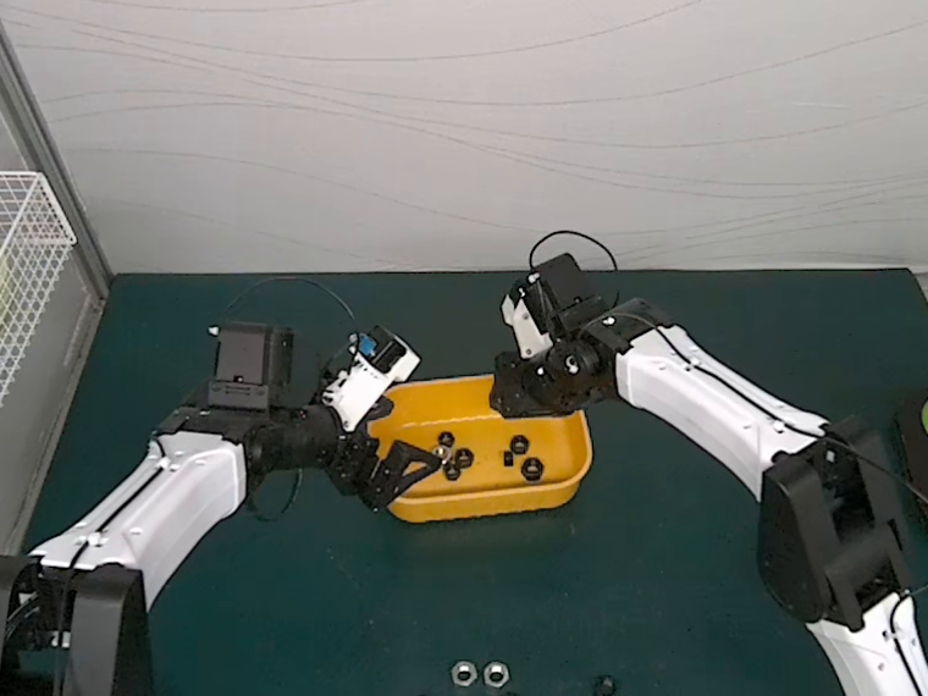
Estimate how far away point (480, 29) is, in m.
0.960
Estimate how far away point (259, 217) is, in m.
1.181
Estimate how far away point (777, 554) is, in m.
0.629
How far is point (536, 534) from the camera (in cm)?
99.8
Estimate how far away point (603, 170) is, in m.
1.207
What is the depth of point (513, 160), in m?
1.144
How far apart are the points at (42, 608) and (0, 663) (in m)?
0.040
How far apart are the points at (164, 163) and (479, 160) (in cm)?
39.0
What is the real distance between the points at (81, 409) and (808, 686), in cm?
87.8
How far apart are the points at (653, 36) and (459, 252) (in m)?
0.391
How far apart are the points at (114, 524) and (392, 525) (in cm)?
49.1
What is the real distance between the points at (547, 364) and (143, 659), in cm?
47.7
